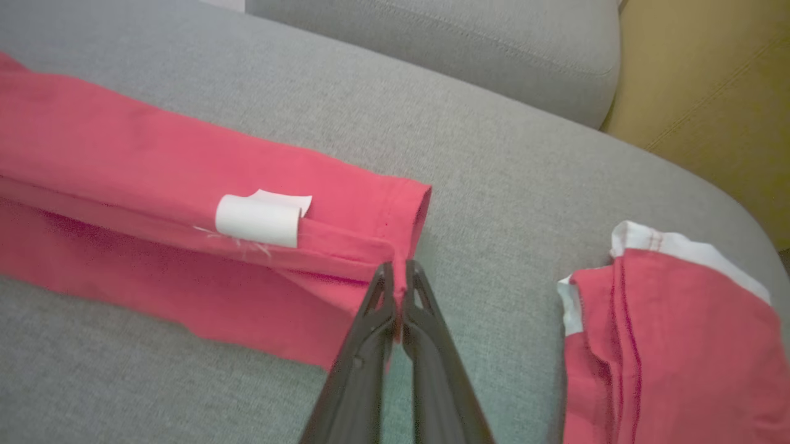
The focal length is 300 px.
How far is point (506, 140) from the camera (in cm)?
24.6
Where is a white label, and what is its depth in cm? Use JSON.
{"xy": [260, 219], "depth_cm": 10.1}
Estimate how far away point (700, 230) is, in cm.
24.4
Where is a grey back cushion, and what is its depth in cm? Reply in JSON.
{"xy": [462, 44], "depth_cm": 38.6}
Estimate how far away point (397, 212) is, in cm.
14.1
